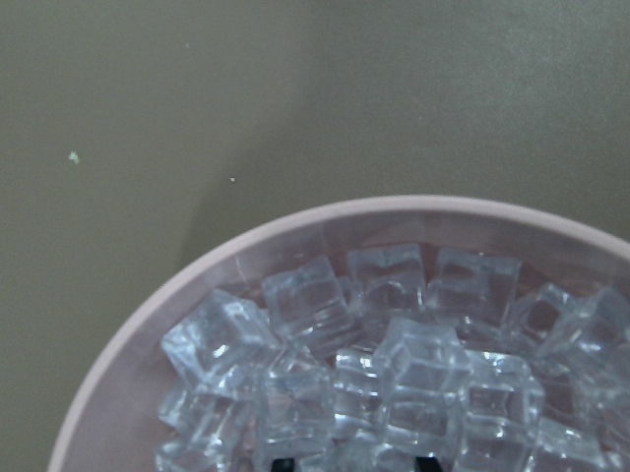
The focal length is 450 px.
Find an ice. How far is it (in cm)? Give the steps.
Position in the image: (223, 343)
Endpoints: (186, 385), (262, 315)
Apparent size = sqrt((262 - 186)^2 + (385 - 315)^2) = 103 px
Actual size: about 3.7 cm
Distance = focal length * actual size / apparent size = 450 * 3.7 / 103 = 16.2 cm
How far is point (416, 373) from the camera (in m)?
0.16
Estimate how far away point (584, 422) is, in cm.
14.6
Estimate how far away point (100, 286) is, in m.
0.23
